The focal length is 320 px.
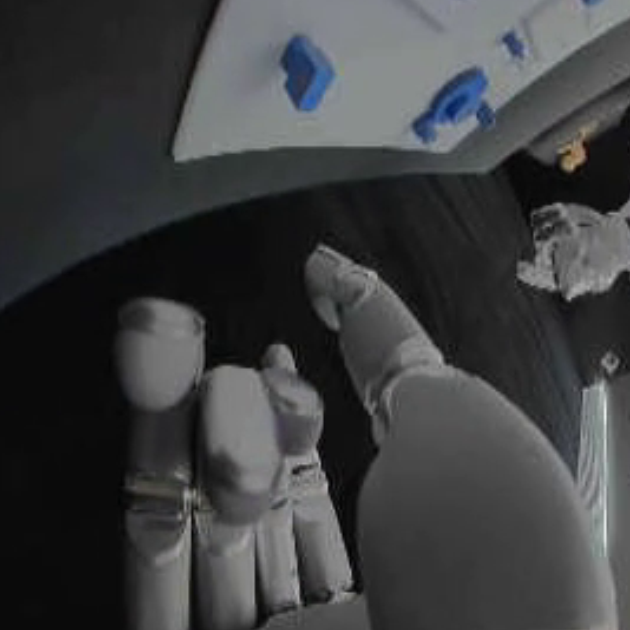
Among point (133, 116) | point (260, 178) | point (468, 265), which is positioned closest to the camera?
point (133, 116)

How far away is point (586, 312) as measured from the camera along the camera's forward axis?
2103mm

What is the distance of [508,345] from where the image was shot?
4.346 feet

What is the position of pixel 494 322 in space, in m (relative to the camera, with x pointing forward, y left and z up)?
(1.301, -0.805, 0.006)

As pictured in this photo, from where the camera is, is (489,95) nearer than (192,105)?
No

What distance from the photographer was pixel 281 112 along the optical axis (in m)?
0.19

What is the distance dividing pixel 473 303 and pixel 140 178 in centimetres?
128.9

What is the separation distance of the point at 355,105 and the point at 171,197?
13.7 centimetres

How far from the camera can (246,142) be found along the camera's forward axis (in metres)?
0.20

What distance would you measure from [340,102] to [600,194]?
9.318ft

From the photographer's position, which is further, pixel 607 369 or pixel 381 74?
pixel 607 369

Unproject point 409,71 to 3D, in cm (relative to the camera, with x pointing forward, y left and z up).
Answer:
(21.4, -6.4, 14.9)

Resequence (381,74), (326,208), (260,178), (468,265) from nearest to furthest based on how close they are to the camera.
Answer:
(381,74), (260,178), (326,208), (468,265)

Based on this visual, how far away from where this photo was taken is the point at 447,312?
42.15 inches

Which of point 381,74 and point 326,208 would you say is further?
point 326,208

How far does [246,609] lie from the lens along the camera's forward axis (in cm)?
7.4

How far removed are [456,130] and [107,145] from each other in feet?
1.24

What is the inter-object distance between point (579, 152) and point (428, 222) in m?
1.31

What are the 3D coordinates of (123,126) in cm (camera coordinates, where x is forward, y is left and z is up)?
(13.3, 9.0, 7.6)

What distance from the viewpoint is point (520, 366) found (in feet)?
4.45

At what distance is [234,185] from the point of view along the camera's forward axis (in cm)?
23.7

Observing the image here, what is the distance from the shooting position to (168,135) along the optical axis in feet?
0.52

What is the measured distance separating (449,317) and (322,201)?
56.0cm
